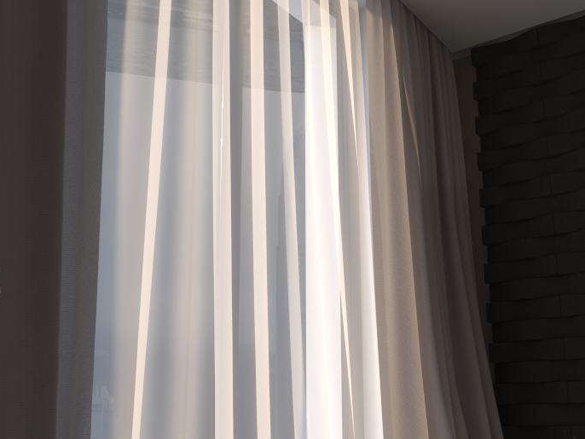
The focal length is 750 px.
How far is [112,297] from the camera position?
1.89m

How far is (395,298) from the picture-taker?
123 inches

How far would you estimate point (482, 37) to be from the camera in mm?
3897

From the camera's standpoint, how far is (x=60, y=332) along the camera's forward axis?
164 centimetres

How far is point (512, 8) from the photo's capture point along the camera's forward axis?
141 inches

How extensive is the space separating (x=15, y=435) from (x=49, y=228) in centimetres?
40

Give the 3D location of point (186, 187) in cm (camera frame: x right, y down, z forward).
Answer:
(-29, -9, 213)

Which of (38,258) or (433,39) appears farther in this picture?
(433,39)

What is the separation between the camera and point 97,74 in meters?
1.87

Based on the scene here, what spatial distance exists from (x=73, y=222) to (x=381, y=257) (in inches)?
63.2

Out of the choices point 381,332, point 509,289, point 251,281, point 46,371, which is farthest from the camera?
point 509,289

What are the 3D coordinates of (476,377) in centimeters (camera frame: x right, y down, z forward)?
(84, 72, 337)

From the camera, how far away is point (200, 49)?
2.31m

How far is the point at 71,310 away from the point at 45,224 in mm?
199

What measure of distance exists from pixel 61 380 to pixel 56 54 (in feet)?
2.25

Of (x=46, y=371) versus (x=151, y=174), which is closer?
(x=46, y=371)

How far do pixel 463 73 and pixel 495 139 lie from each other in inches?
19.9

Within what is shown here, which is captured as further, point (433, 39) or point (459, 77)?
point (459, 77)

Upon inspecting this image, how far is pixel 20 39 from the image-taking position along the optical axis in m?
1.65

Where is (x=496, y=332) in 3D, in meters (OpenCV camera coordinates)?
(1.02, 0.57, 3.67)

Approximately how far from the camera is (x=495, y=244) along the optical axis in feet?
12.3

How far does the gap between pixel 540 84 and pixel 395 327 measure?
1559mm

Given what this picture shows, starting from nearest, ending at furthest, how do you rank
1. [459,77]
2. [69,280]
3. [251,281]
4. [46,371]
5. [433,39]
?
[46,371] < [69,280] < [251,281] < [433,39] < [459,77]
